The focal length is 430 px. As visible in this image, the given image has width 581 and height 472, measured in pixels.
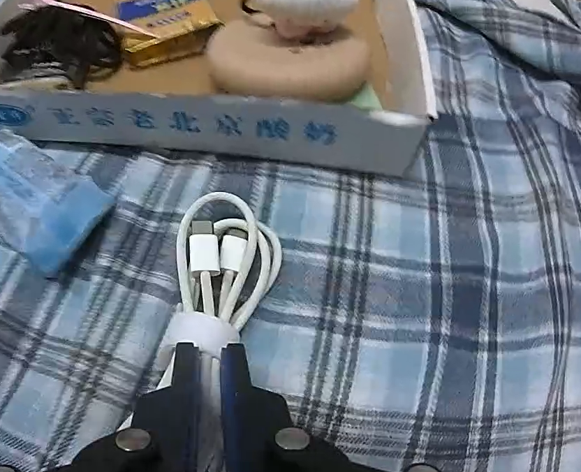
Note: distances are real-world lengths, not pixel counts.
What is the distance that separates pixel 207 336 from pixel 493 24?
280mm

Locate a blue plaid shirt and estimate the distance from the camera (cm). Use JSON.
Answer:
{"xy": [483, 282], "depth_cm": 17.0}

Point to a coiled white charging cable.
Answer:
[228,261]

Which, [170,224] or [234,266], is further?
[170,224]

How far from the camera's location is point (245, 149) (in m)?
0.185

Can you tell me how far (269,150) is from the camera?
184 mm

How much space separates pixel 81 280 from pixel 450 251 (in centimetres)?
15.4

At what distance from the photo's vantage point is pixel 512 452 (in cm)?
13.4

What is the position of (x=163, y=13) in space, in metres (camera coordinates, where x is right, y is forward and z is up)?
(-0.068, 0.218, 0.130)

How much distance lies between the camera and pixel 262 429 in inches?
3.41

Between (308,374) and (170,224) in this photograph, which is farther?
(170,224)

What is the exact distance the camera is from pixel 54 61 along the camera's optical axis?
190 mm

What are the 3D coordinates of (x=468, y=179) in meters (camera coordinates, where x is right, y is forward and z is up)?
(0.089, 0.199, 0.027)

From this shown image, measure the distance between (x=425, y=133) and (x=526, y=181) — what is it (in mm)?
78

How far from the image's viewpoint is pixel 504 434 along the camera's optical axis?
0.137 meters

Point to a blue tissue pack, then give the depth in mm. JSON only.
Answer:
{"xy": [40, 202], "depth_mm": 142}

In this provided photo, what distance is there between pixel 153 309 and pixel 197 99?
8.3cm

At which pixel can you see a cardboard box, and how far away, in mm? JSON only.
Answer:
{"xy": [190, 125], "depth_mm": 172}

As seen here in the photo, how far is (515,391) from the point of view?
5.74 inches

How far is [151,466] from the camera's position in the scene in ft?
0.235
